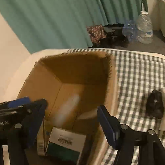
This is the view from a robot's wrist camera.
Report the depth value at the checked cloth at (144, 71). (in cm) Digits only. -> 28.7
How far off is the surface at (58, 10) from whoever took this picture? (in cm) Digits only. -> 77.7
How far into the scene is the surface at (3, 10), counting from the camera? (in cm) Digits only. -> 40.1
What distance is there between the checked cloth at (144, 71) and the surface at (44, 133)? (in cm) Digits only. -> 34.8
closer to camera: the surface at (32, 2) or the surface at (143, 21)? -> surface at (32, 2)
How far is the surface at (44, 133) from where the picture was taken? (in cm) Digits only. -> 22.0
Do you think the surface at (116, 22) or the surface at (119, 119) is closer to the camera? -> surface at (119, 119)
What is the direct line distance between the surface at (119, 119) and the surface at (116, 22)? (in cm) Digits only. -> 196.0
